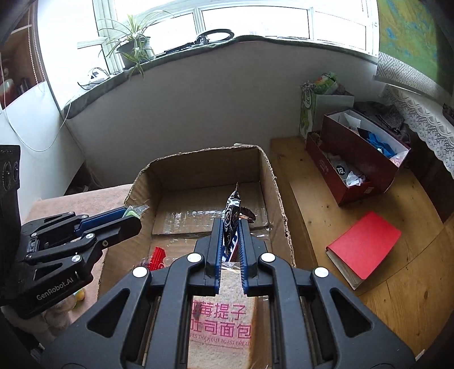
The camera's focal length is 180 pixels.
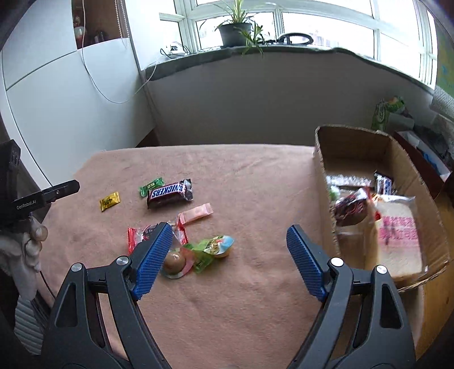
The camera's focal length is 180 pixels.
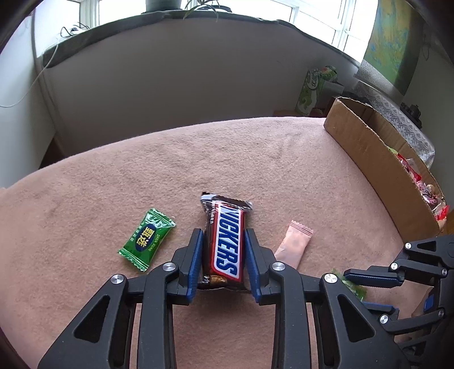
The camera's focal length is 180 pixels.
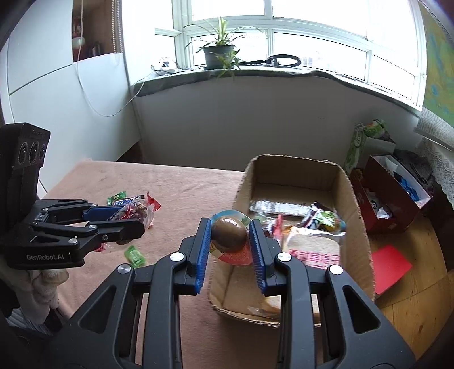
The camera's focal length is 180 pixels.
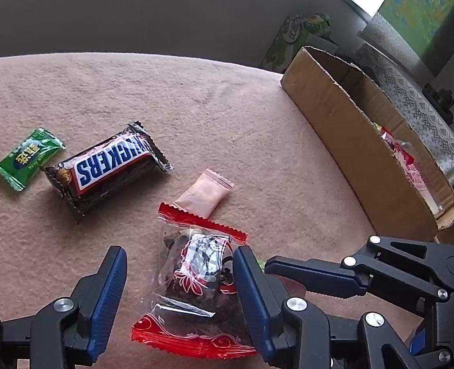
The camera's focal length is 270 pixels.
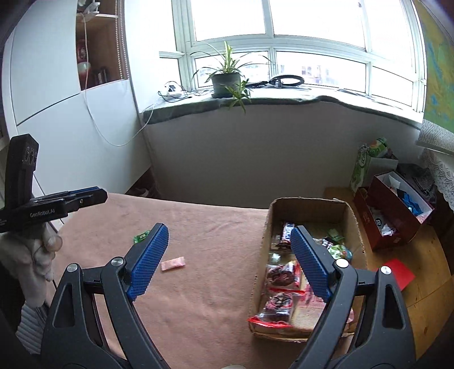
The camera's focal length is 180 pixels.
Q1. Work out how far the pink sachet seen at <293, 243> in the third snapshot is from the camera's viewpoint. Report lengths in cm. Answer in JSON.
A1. {"answer_cm": 12.5}

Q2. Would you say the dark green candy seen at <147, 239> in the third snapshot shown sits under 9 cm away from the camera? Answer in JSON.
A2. {"answer": false}

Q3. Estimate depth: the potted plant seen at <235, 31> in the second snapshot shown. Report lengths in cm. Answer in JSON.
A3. {"answer_cm": 52.2}

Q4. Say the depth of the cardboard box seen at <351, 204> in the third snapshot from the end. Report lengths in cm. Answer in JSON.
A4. {"answer_cm": 21.0}

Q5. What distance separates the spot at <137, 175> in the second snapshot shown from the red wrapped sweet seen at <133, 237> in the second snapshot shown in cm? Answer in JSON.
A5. {"answer_cm": 16.9}

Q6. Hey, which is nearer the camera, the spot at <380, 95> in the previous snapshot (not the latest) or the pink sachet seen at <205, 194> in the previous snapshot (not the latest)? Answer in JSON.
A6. {"answer": "pink sachet seen at <205, 194> in the previous snapshot (not the latest)"}

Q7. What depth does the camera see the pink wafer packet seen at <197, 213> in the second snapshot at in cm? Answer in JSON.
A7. {"answer_cm": 23.9}

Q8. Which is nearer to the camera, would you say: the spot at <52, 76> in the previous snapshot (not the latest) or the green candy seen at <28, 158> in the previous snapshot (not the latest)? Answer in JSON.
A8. {"answer": "green candy seen at <28, 158> in the previous snapshot (not the latest)"}

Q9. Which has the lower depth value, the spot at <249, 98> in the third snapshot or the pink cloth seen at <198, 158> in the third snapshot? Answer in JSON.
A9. {"answer": "pink cloth seen at <198, 158> in the third snapshot"}

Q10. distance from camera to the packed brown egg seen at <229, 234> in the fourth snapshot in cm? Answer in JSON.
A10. {"answer_cm": 11.8}

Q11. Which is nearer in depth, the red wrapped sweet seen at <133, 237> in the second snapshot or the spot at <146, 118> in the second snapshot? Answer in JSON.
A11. {"answer": "red wrapped sweet seen at <133, 237> in the second snapshot"}

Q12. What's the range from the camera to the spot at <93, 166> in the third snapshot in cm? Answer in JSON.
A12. {"answer_cm": 15.5}

